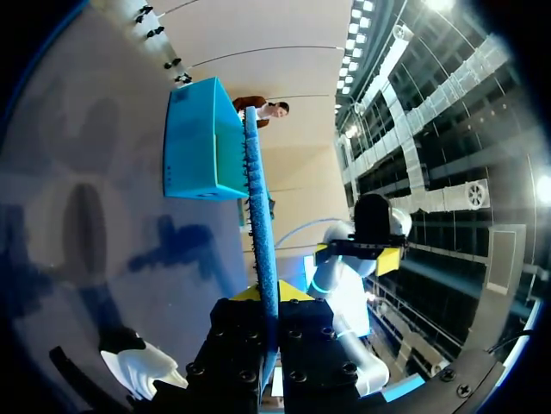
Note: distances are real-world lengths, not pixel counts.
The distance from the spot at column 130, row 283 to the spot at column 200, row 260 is 294 mm.
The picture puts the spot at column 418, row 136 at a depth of 3267 mm.
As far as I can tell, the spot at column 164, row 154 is 370 mm from the camera.
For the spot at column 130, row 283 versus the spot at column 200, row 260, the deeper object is the spot at column 200, row 260.
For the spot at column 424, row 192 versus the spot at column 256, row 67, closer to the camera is the spot at column 256, row 67.
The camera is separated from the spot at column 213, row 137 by 357 mm.
